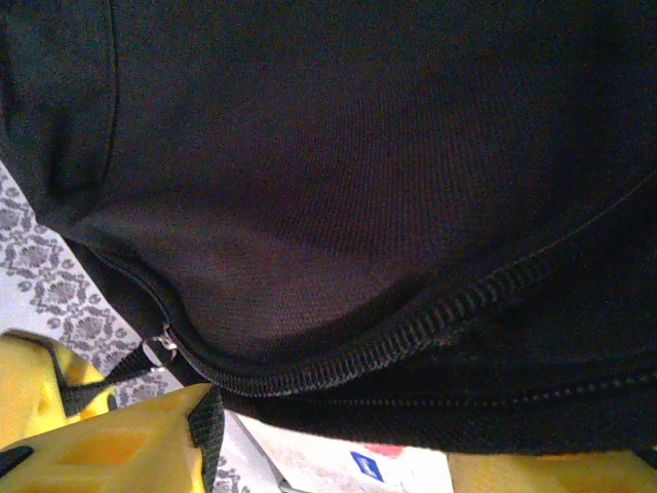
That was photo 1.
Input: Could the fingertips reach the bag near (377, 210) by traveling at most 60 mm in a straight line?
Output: yes
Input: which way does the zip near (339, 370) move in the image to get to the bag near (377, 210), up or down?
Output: up
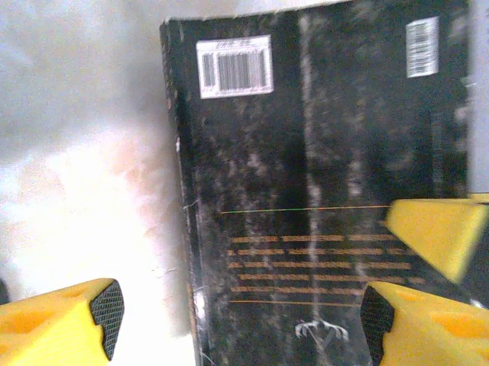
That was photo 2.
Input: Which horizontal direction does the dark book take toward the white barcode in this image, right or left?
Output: right
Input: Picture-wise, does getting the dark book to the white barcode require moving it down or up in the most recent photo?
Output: up
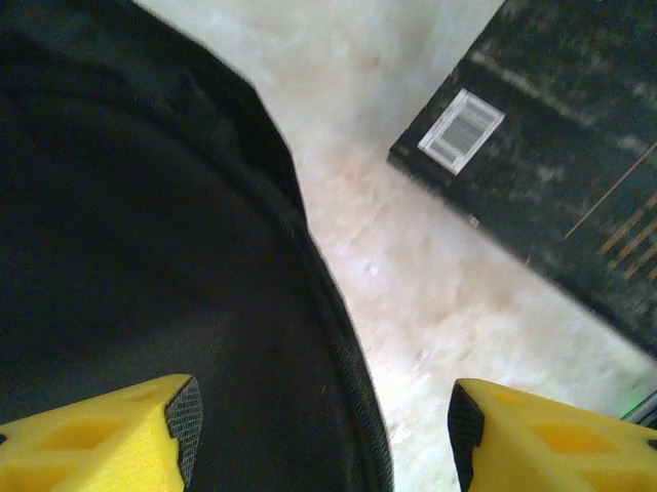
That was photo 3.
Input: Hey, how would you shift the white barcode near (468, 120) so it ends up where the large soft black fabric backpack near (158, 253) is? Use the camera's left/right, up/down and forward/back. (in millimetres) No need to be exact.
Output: left 170 mm, then down 74 mm, then back 4 mm
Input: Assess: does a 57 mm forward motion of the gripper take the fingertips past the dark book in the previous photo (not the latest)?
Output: no
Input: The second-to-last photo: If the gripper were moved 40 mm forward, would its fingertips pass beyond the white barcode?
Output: no
